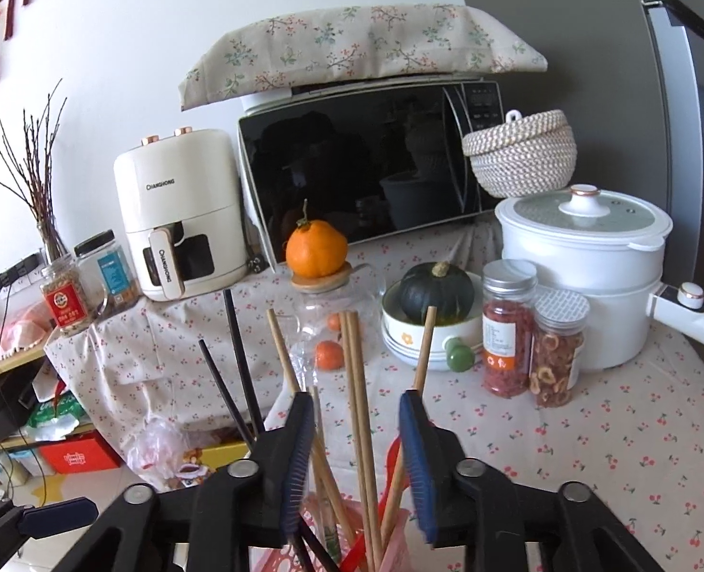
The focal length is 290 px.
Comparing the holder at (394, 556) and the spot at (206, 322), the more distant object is the spot at (206, 322).
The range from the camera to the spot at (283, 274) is 0.616 m.
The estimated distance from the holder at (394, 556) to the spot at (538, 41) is 0.870 m.
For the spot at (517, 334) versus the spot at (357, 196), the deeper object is the spot at (357, 196).
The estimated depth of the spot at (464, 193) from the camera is 0.594 m.
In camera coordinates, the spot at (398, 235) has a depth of 0.634 m.
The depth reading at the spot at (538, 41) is 0.543 m.
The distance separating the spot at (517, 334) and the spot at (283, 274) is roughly 0.414 m.
